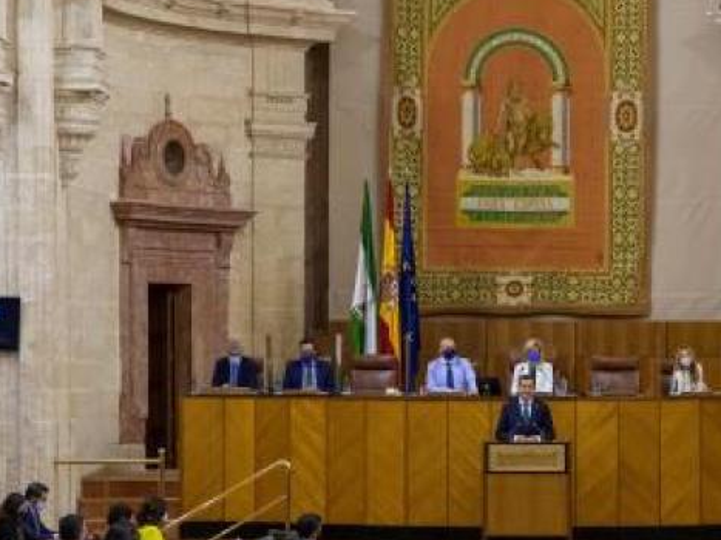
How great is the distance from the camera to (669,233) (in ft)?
85.0

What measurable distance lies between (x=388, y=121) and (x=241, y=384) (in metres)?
4.91

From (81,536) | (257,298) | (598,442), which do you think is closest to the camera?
(81,536)

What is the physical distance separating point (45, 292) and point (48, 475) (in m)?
1.65

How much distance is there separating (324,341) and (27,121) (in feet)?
16.8

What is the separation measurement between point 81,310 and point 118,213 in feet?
3.75

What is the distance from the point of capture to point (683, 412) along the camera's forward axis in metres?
20.5

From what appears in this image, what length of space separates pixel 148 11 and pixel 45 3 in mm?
2332

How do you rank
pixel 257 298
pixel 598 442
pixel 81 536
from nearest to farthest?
pixel 81 536, pixel 598 442, pixel 257 298

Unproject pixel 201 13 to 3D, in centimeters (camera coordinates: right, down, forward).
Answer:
(-161, -261, 2437)

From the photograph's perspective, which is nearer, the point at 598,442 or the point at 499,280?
the point at 598,442

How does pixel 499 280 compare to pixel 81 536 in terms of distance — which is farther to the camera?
pixel 499 280

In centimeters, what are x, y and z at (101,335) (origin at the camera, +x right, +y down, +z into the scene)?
(-248, 64, 2290)

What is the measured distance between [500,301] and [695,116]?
297 cm

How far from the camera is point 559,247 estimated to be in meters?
26.0

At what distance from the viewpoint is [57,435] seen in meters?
21.6

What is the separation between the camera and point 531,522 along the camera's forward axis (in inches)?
786

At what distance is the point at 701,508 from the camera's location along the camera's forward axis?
2055cm

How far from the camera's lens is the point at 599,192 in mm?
26049

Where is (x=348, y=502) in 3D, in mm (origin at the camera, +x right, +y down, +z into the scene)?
(-111, 2049, 20764)

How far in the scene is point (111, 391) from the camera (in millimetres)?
23039

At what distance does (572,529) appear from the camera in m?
20.4

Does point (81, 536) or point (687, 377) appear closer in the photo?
point (81, 536)
